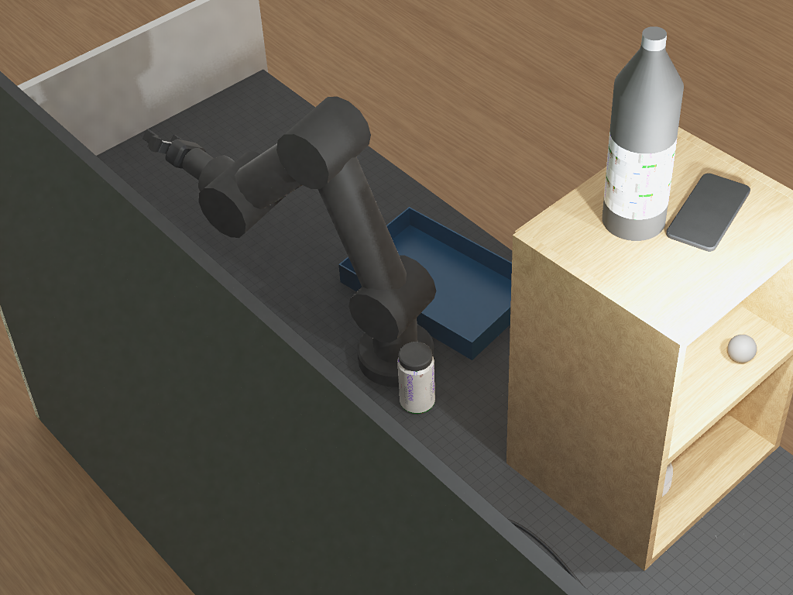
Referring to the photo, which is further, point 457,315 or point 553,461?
point 457,315

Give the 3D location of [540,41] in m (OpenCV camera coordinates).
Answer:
(0.431, -0.768, 4.182)

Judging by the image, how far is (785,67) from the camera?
13.271 feet

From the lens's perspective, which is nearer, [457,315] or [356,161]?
[356,161]

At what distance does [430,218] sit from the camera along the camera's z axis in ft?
8.714

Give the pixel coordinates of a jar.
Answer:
(416, 377)

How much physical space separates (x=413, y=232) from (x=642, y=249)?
2.784 ft

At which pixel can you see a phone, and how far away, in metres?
(708, 212), 1.937 metres

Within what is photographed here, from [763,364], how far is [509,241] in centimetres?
154.2

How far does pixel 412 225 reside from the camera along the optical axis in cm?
270.6

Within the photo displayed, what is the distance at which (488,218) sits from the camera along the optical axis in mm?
3643

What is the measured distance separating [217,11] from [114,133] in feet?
1.098

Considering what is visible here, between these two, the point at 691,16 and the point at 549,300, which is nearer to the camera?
the point at 549,300

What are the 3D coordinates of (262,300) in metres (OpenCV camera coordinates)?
(-0.249, 0.005, 2.587)

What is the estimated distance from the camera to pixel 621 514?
2.109 m

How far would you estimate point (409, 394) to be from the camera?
7.685 ft

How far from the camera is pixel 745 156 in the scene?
377.6 centimetres

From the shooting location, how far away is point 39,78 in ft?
8.896

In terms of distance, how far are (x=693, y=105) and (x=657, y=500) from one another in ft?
7.035
